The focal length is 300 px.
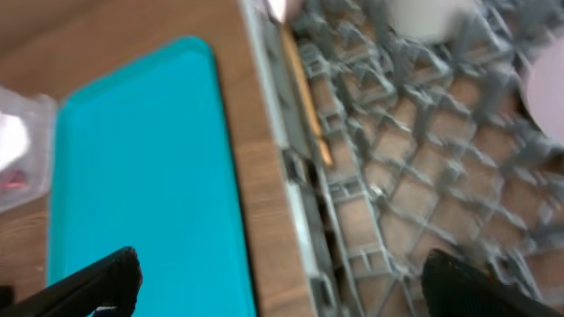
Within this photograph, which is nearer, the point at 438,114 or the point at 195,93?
the point at 438,114

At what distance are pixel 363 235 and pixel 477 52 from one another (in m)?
0.207

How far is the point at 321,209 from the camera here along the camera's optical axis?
0.297 meters

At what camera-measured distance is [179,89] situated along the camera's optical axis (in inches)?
16.46

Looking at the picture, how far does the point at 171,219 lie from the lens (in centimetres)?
36.7

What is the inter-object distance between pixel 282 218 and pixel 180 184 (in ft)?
0.479

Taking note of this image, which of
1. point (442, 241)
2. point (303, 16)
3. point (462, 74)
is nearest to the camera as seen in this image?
point (442, 241)

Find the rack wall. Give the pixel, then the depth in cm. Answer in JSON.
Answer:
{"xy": [304, 231], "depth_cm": 21.2}

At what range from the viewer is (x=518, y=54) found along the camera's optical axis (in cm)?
26.5

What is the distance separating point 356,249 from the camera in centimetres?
28.0

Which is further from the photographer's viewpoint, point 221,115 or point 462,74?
point 221,115

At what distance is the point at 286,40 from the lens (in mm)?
345

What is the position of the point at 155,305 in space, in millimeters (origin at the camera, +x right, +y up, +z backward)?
(-147, -172, -344)

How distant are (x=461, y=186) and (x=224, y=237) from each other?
0.802 ft

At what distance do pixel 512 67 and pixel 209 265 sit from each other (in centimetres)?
36.1

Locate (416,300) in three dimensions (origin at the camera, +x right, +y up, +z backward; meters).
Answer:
(0.115, -0.121, -0.254)

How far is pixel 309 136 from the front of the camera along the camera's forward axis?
0.291m

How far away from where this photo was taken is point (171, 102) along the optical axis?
1.370ft
